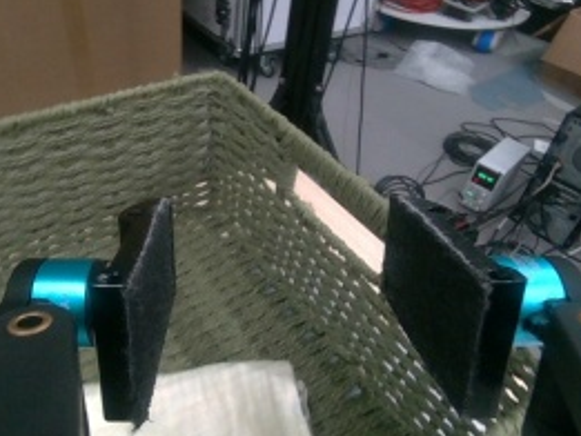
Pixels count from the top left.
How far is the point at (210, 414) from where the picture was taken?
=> 24.3 cm
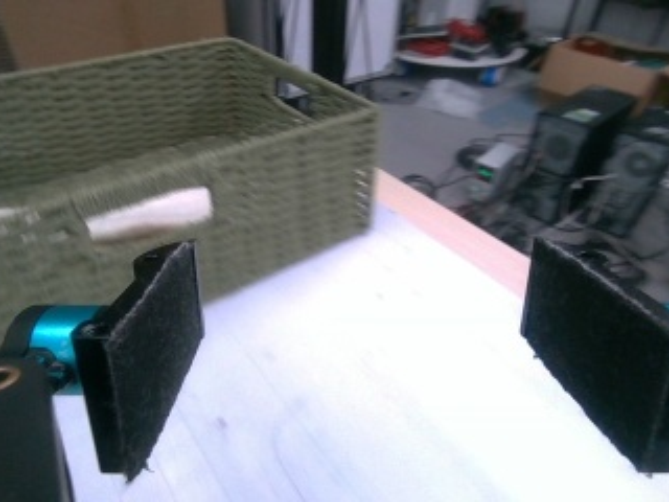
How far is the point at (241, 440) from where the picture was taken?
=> 27.0 cm
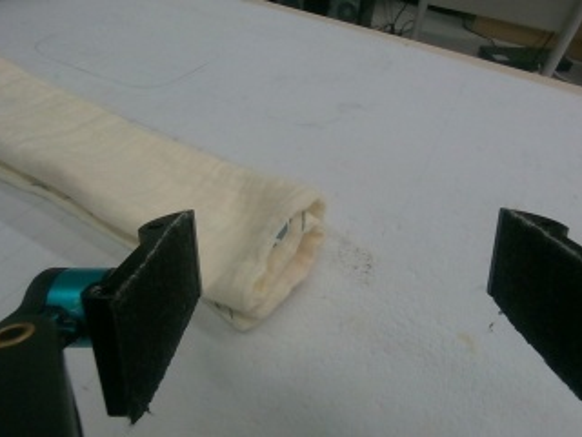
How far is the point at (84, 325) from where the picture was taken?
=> 7.1 cm
